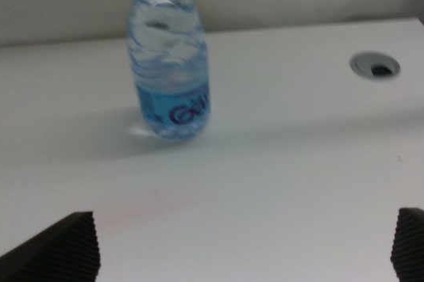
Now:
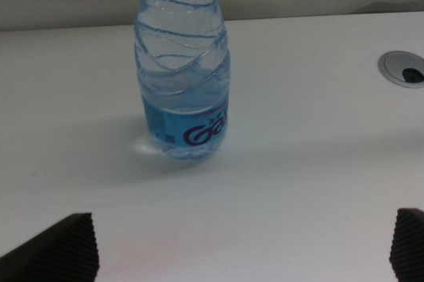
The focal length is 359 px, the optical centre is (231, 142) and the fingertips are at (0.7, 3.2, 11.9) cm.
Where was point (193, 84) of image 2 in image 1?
[175, 69]
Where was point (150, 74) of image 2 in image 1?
[141, 63]
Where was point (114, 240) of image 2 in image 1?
[108, 201]
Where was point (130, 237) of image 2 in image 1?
[122, 198]
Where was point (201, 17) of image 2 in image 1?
[180, 17]
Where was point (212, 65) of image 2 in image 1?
[191, 54]
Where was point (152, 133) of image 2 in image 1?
[144, 116]
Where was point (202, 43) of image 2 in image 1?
[182, 37]
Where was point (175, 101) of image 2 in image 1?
[161, 84]
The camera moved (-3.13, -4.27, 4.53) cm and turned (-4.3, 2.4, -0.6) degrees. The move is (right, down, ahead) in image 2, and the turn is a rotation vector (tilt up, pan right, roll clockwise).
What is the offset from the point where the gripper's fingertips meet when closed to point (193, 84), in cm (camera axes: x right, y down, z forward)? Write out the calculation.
Same point in image 1: (175, 69)
Lens distortion: small
With the camera's turn undone = (175, 69) rotated by (4.3, -2.4, 0.6) degrees = (159, 39)
Shift in y = 39 − 84 = -45 px
Pixels from centre = 39 − 142 = -103 px
Depth = (focal length × move down − pixels from centre × move ahead) ÷ shift = (359 × (-4.27) − (-103) × 4.53) ÷ (-45) = (-1532.93 − (-466.59)) ÷ (-45) = -1066.34 ÷ (-45) = 23.7 cm
Right of the camera = (x − centre x) × depth ÷ focal length = (193 − 231) × 23.7 ÷ 359 = -2.5 cm
Down from the camera = (y − centre y) × depth ÷ focal length = (84 − 142) × 23.7 ÷ 359 = -3.8 cm
From the fingertips = (right, down, depth) − fingertips = (-2.5, -3.8, 23.7) − (0.7, 3.2, 11.9) = (-3.2, -7.0, 11.8) cm
If I closed now, would that point be between the fingertips? no
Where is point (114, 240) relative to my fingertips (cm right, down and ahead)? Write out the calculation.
Same point in image 1: (108, 201)
Lens distortion: small
With the camera's turn undone = (108, 201) rotated by (4.3, -2.4, 0.6) degrees = (92, 173)
Shift in y = 173 − 240 = -67 px
Pixels from centre = 173 − 142 = 31 px
Depth = (focal length × move down − pixels from centre × move ahead) ÷ shift = (359 × (-4.27) − 31 × 4.53) ÷ (-67) = (-1532.93 − 140.43) ÷ (-67) = -1673.36 ÷ (-67) = 25.0 cm
Right of the camera = (x − centre x) × depth ÷ focal length = (114 − 231) × 25.0 ÷ 359 = -8.1 cm
Down from the camera = (y − centre y) × depth ÷ focal length = (240 − 142) × 25.0 ÷ 359 = 6.8 cm
From the fingertips = (right, down, depth) − fingertips = (-8.1, 6.8, 25.0) − (0.7, 3.2, 11.9) = (-8.8, 3.6, 13.1) cm
If I closed now, would that point be between the fingertips? no
